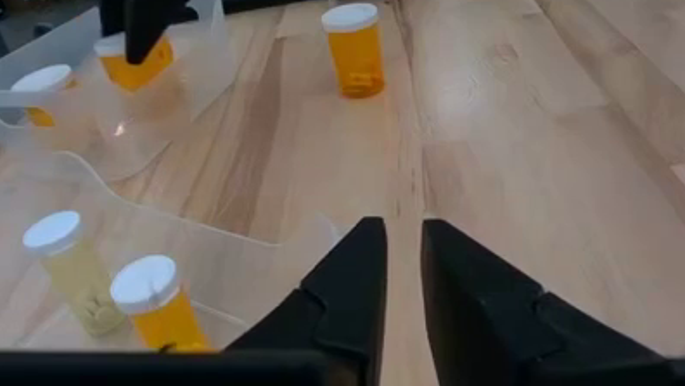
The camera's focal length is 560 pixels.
Query: From this vantage point, how far off is the spot at pixel (291, 343) in mm? Tell me briefly.
Result: The spot at pixel (291, 343) sits about 63mm away.
Query: How far away does the spot at pixel (253, 127) sit from the point where this was shot in mm? Tell me briefly.
Result: 452mm from the camera.
Query: how much further back is the spot at pixel (338, 30) compared to the spot at pixel (118, 345)
(Unit: mm) Tell me briefly.
Result: 132mm.
